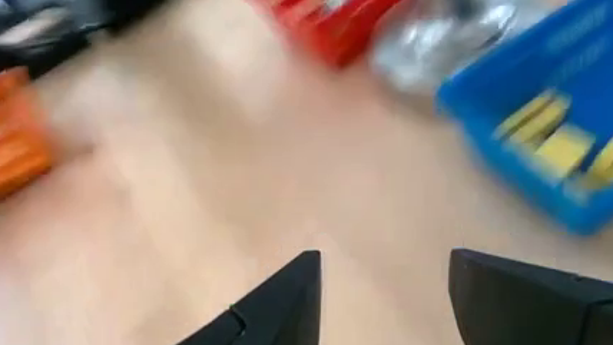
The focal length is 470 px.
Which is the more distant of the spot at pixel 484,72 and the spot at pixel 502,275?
the spot at pixel 484,72
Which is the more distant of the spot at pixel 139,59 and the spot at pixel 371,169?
the spot at pixel 139,59
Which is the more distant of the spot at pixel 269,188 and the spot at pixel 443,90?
the spot at pixel 269,188
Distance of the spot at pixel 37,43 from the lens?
23.2 inches
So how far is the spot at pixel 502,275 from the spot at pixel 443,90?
8.1 inches
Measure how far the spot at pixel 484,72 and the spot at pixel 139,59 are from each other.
15.7 inches
